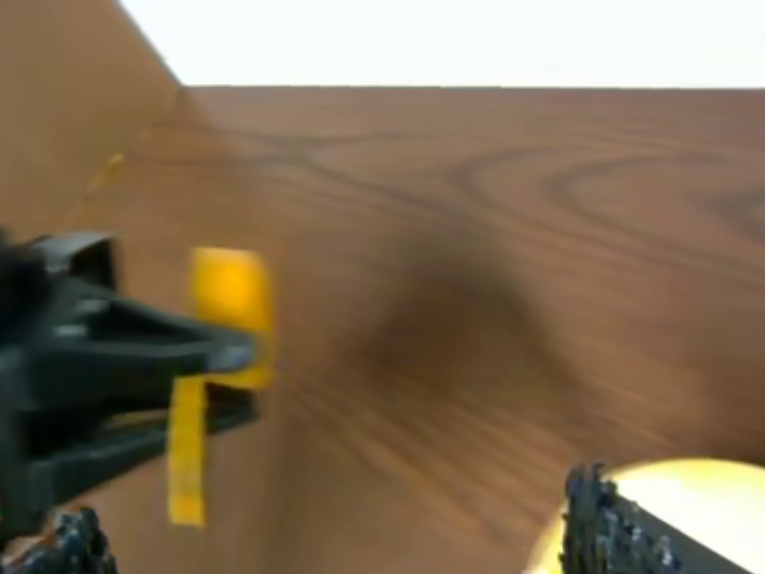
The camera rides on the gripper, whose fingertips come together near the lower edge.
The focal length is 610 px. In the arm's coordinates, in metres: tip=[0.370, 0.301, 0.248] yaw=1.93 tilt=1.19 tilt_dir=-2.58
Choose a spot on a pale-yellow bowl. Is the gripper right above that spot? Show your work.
Pale-yellow bowl: pixel (734, 526)
Going straight down, the gripper lands: below the picture
Gap right in the picture ≈ 0.085 m
Gap up in the picture ≈ 0.058 m
Picture right, in the arm's axes = (cos(yaw), sin(yaw)) = (cos(1.93), sin(1.93)) = (-0.352, 0.936)
Picture up, in the arm's axes = (-sin(yaw), cos(yaw)) = (-0.936, -0.352)
Move = gap right * picture right + gap up * picture up = 0.085 * (-0.352, 0.936) + 0.058 * (-0.936, -0.352) = (-0.084, 0.059) m
Target = tip + move = (0.370, 0.301) + (-0.084, 0.059) = (0.286, 0.360) m
Length of the move = sqrt((-0.084)^2 + 0.059^2) = 0.103 m
Lined up (within 0.02 m)? 0.103 >= 0.02, so no
